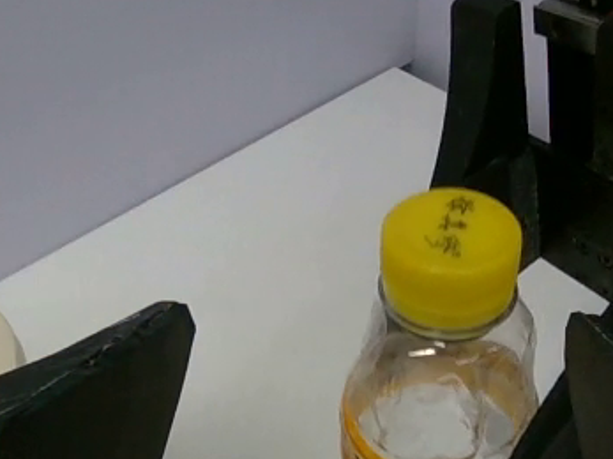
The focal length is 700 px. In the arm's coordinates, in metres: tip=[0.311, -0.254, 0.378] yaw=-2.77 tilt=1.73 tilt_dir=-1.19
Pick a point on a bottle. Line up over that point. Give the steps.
Bottle: at (438, 399)
Spot straight below the gripper: (366, 421)
Gap right in the picture ≈ 0.016 m
Gap up in the picture ≈ -0.001 m
Picture right, in the arm's axes = (cos(yaw), sin(yaw)) = (cos(-2.77), sin(-2.77)) = (-0.932, -0.363)
Picture up, in the arm's axes = (-sin(yaw), cos(yaw)) = (0.363, -0.932)
Move = gap right * picture right + gap up * picture up = 0.016 * (-0.932, -0.363) + (-0.001) * (0.363, -0.932) = (-0.015, -0.005) m
Goal = tip + move = (0.311, -0.254) + (-0.015, -0.005) = (0.296, -0.259) m
Length of the move = sqrt((-0.015)^2 + (-0.005)^2) = 0.016 m
Lined up already (within 0.02 m)? 0.016 < 0.02, so yes
